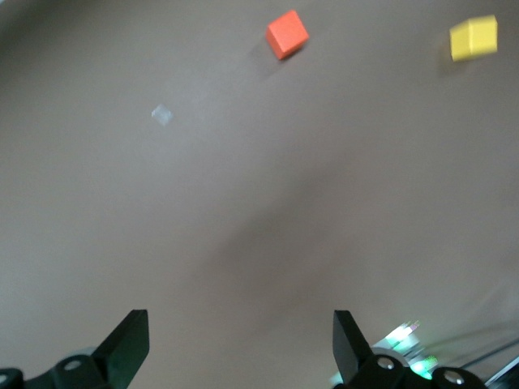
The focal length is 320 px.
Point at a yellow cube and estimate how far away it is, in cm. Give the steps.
Location: (474, 39)
Endpoints: (469, 19), (478, 55)
Span in the image = sqrt((478 - 469)^2 + (55 - 19)^2) = 37 px
Actual span: about 6.6 cm
Distance from the camera = focal length * actual span / span in the image = 320 * 6.6 / 37 = 57.1 cm
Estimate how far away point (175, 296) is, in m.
0.611
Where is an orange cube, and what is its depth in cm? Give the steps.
Location: (287, 34)
Endpoints: (269, 45), (302, 25)
Span in the image = sqrt((302 - 269)^2 + (45 - 25)^2) = 39 px
Actual span: about 6.3 cm
Distance from the camera = focal length * actual span / span in the image = 320 * 6.3 / 39 = 51.7 cm
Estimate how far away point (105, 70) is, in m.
0.523
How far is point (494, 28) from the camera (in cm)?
54.0
